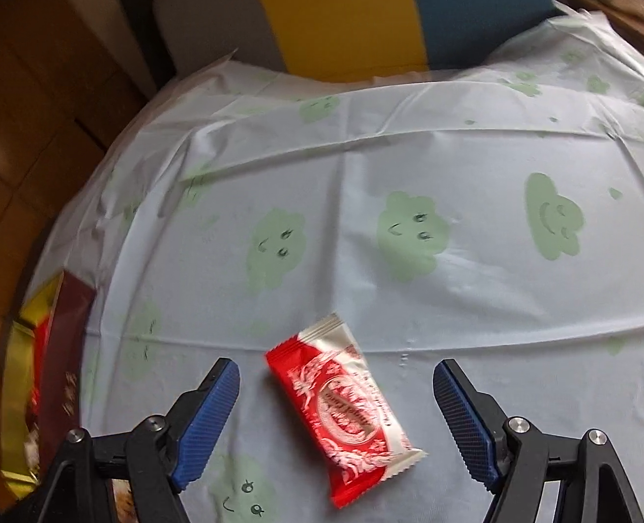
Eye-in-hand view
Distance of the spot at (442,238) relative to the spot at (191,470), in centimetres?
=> Straight line: 16.8 cm.
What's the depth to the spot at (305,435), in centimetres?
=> Approximately 13.8 cm.
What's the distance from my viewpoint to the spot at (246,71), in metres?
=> About 0.626 m from the camera.
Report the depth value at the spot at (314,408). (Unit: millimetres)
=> 129 mm, roughly.
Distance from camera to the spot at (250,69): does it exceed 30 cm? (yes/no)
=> Yes.
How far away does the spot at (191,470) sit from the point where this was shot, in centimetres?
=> Maybe 6.1 cm.
